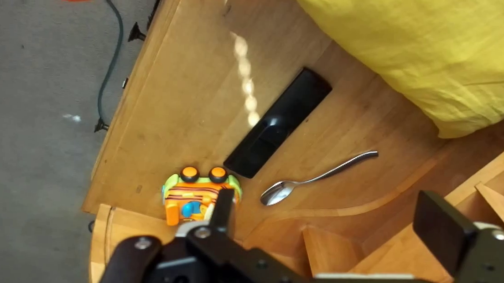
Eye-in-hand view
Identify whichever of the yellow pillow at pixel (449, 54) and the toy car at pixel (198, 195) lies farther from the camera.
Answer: The toy car
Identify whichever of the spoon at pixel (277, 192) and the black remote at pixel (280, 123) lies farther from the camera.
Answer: The spoon
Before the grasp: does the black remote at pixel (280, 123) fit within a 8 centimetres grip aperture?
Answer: Yep
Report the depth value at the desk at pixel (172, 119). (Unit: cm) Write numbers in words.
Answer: Forty-six centimetres
